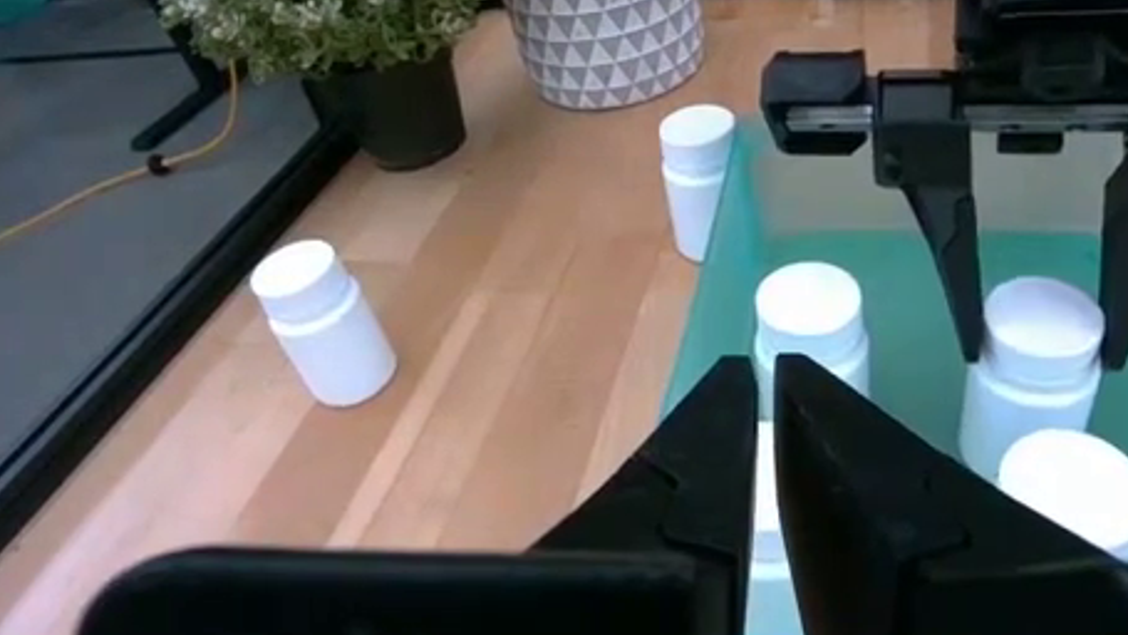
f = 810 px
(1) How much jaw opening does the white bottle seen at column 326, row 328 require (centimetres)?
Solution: Around 4.0 centimetres across.
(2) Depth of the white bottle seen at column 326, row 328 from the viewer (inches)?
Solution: I'd estimate 13.6 inches.
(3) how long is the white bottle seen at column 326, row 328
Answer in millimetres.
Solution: 77 millimetres.
